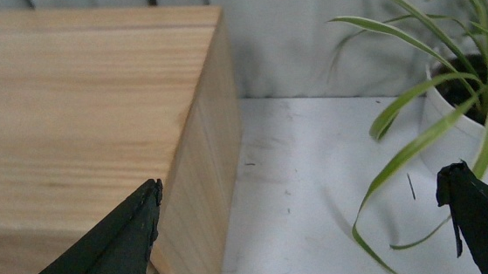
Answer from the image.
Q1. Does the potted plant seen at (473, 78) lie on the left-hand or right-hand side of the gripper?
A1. Right.

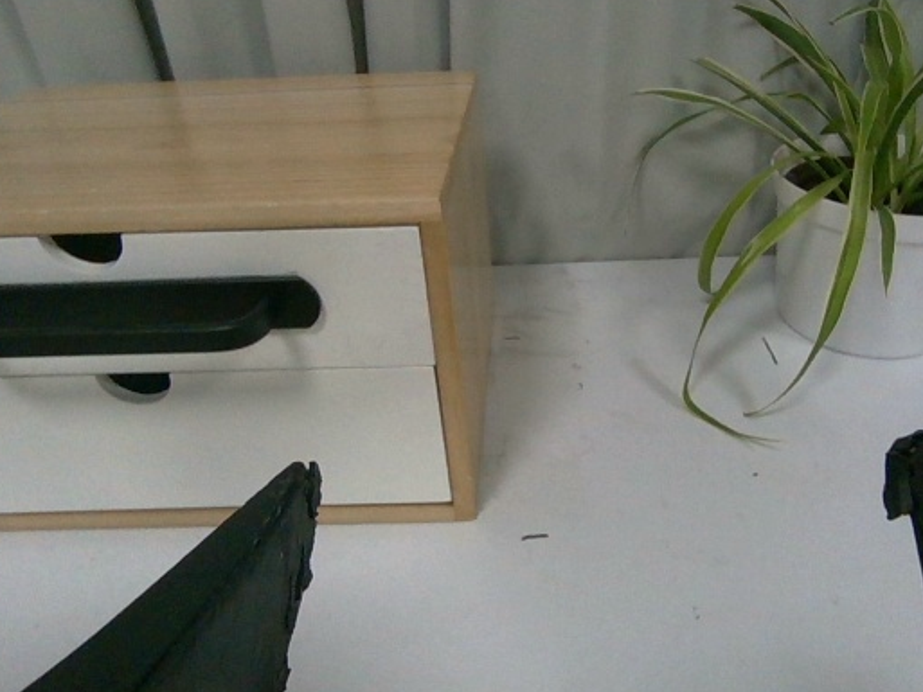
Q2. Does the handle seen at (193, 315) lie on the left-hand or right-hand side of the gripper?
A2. Left.

